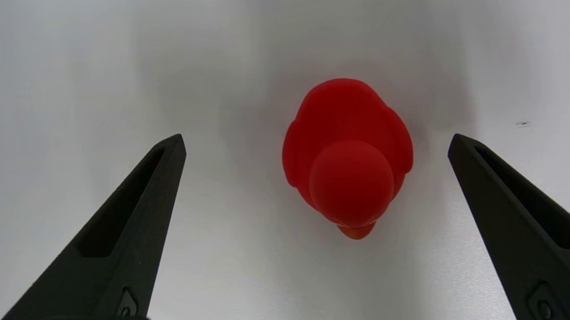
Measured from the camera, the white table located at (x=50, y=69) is 16.4 cm away.
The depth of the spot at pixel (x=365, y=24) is 14.1 cm.
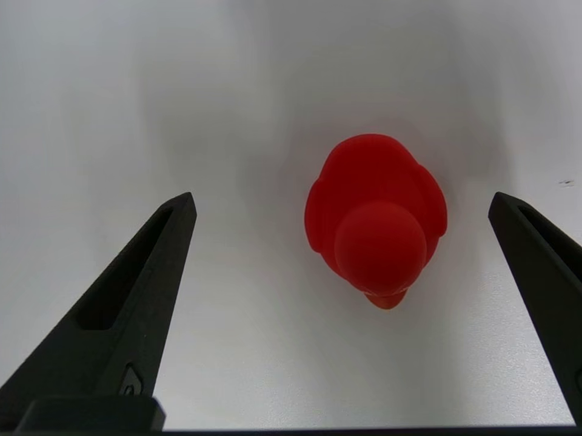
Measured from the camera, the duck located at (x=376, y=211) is 11.3 cm away.
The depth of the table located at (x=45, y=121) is 17.1 cm.
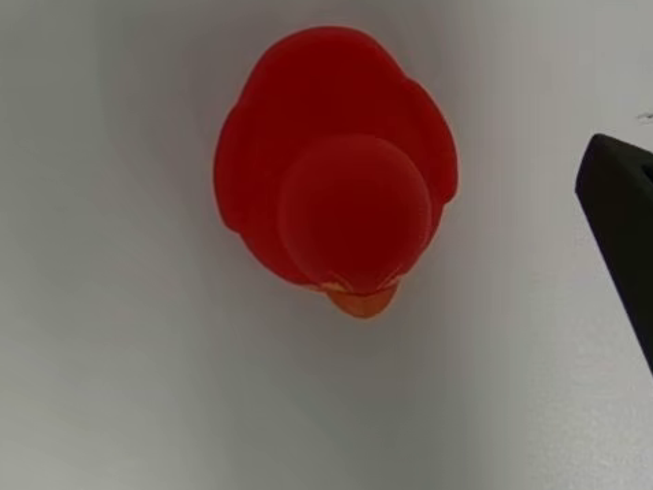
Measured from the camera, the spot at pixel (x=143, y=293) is 18.7 cm away.
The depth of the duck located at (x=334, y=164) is 15.7 cm.
